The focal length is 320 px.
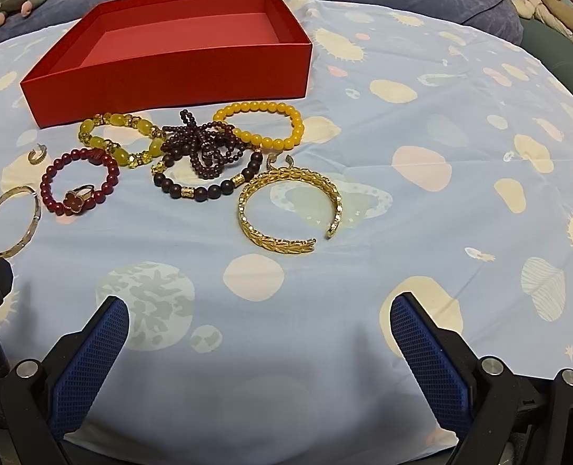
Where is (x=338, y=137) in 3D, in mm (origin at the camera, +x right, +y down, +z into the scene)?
(38, -68, 227)

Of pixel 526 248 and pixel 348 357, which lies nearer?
pixel 348 357

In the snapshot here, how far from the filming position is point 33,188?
0.598ft

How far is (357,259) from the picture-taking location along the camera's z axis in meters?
0.17

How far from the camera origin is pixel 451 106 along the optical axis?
27.1 centimetres

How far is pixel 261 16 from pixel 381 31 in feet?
0.55

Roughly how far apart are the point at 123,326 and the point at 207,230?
0.264 ft

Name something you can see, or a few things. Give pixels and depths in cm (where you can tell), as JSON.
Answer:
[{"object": "orange bead bracelet", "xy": [264, 127]}, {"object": "thin gold bangle", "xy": [11, 221]}, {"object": "red clover ring", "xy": [77, 198]}, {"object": "dark red bead bracelet", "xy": [51, 179]}, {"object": "gold open cuff", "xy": [290, 213], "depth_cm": 18.5}, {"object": "empty red box", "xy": [174, 82], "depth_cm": 21.9}]

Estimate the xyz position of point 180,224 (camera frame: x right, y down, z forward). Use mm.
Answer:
(-59, -4, 176)

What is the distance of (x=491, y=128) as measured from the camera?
10.13 inches

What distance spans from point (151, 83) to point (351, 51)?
22.2 cm

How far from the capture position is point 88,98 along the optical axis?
211 mm

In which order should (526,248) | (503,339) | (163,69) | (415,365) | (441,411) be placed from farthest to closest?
(163,69), (526,248), (503,339), (415,365), (441,411)

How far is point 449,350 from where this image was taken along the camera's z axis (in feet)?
0.26

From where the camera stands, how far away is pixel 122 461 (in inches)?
4.17

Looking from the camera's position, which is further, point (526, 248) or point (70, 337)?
point (526, 248)

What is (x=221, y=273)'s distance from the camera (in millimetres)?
160

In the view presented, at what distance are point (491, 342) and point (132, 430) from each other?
7.06 inches
